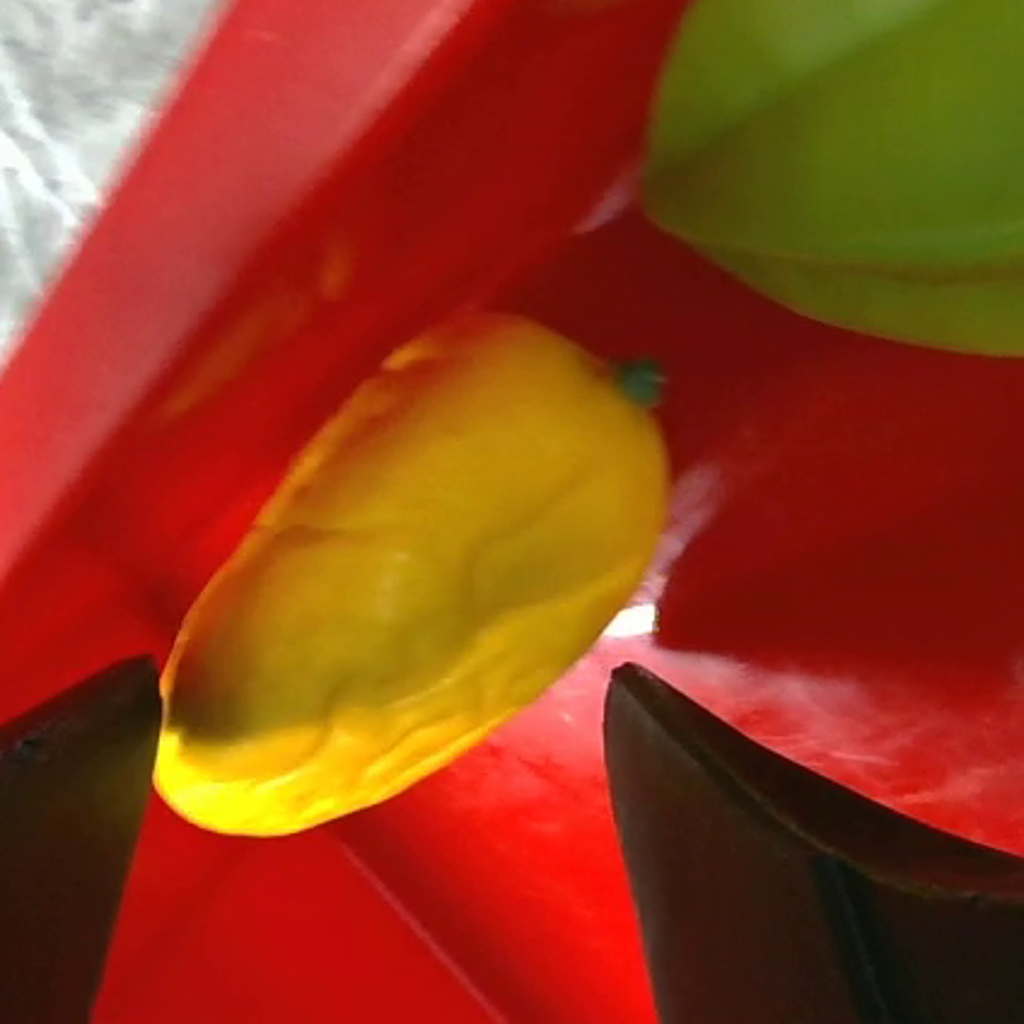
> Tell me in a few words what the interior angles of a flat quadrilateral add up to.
360 degrees
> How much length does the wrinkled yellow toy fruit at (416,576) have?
9.1 centimetres
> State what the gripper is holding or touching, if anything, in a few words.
Nothing held; left finger near yellow object
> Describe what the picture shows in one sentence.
Two dark gripper fingers reach into a shiny red container that holds a wrinkled yellow object with a small green tip and a smooth green object.
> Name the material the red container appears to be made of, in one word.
Plastic
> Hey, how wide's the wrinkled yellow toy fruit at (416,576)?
4.8 centimetres
